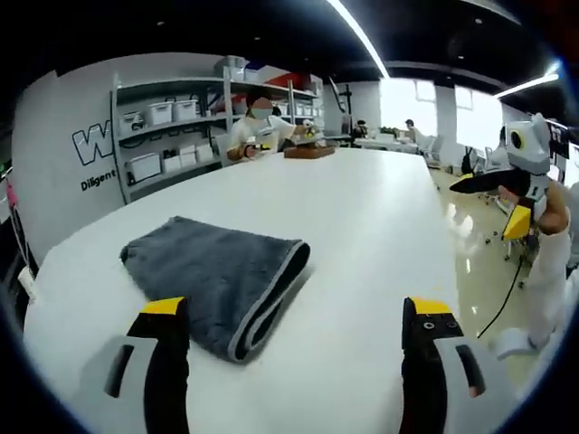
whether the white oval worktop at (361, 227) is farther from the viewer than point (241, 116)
No.
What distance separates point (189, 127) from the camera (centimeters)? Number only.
233.1
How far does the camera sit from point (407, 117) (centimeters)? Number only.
445.3
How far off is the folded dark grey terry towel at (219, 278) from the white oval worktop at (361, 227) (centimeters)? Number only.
28.5
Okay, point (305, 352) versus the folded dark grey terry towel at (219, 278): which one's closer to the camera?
point (305, 352)
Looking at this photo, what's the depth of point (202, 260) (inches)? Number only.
10.1
